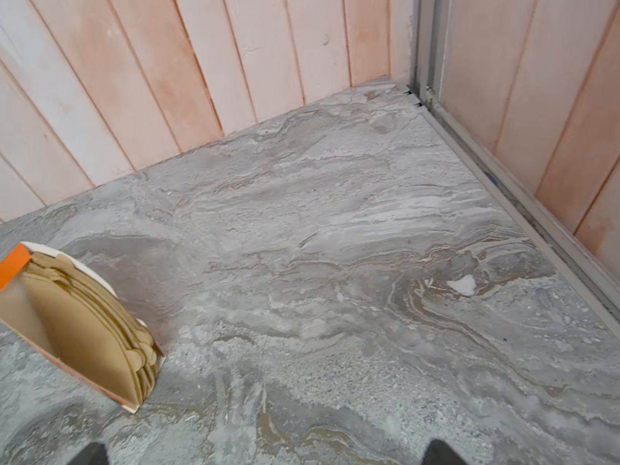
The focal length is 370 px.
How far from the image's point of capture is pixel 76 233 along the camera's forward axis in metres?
0.46

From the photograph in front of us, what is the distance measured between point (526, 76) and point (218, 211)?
338 mm

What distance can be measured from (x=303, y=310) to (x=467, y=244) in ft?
0.52

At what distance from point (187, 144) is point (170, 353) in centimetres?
29.1

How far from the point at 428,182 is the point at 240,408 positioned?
27.7cm

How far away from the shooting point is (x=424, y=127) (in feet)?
1.50

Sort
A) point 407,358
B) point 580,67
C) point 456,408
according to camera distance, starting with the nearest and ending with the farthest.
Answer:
point 456,408
point 407,358
point 580,67

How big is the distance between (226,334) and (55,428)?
171 mm

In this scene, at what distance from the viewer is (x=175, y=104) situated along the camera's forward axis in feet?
1.55

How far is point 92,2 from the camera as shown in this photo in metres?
0.38

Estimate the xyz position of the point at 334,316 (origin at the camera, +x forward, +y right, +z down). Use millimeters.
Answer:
(331, 19, 70)

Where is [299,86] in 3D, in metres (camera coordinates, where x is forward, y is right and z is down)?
(0.511, -0.018, -0.183)

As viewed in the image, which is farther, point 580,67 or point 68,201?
point 68,201

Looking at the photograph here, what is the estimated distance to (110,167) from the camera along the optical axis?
499mm

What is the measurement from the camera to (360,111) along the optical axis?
1.638 feet

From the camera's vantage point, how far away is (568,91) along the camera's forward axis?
1.158 ft

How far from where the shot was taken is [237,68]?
0.47 meters

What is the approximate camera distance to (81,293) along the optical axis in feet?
0.94

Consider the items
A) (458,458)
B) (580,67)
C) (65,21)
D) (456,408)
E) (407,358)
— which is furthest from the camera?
(65,21)

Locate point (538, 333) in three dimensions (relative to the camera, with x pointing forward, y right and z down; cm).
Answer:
(29.8, 16.8, 7.1)

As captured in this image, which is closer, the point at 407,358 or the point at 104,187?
the point at 407,358

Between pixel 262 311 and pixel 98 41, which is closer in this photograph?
pixel 262 311

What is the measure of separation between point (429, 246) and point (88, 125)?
1.415 ft
